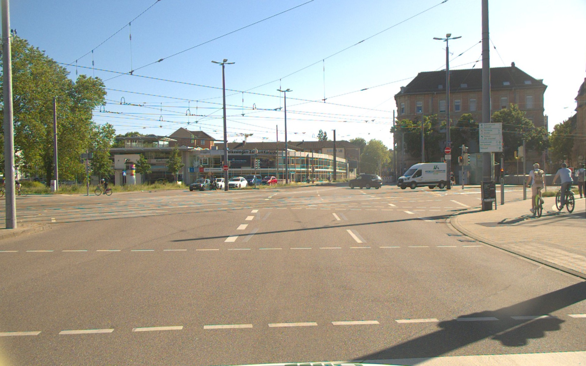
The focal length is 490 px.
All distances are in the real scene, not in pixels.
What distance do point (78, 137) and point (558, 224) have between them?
235 ft

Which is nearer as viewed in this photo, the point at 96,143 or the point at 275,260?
the point at 275,260

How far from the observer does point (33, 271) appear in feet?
26.8

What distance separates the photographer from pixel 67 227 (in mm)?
15252

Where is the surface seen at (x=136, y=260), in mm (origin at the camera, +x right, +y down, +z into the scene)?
(-3059, 1468, 9360)

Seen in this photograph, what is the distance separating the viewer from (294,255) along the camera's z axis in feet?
32.8

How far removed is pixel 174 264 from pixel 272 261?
70.6 inches

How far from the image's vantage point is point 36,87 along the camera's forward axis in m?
62.8

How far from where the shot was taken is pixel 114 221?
17038 mm

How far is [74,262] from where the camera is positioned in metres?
9.19

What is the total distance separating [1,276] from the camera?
7.74 meters

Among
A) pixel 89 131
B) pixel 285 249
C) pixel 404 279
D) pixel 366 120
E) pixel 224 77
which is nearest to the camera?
pixel 404 279

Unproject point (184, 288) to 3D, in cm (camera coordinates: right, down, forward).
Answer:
(-158, 146, 690)

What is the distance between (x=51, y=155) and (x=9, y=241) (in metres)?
62.1

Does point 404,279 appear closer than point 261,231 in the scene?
Yes

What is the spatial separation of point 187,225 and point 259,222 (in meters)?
2.48

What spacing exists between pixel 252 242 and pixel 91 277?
4.97 meters

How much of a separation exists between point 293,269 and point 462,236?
274 inches

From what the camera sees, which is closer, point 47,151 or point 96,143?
point 47,151

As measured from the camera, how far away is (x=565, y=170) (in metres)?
19.3

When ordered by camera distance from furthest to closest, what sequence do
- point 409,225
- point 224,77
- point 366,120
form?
point 224,77 > point 366,120 > point 409,225

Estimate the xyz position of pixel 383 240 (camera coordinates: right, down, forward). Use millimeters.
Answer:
(2193, 1473, 12570)

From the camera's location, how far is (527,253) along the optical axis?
10.3 metres
